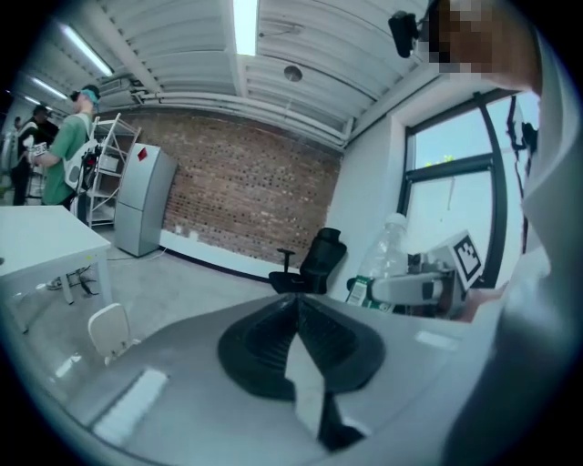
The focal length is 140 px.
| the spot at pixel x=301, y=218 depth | 215 centimetres. |
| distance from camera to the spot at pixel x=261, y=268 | 209 centimetres. |
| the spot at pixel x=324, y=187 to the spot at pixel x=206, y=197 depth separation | 32 centimetres. |
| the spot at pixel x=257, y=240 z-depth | 205 centimetres. |
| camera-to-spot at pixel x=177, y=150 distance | 165 centimetres. |
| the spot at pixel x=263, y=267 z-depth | 209 centimetres. |
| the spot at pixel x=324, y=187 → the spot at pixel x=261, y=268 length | 166 centimetres. |
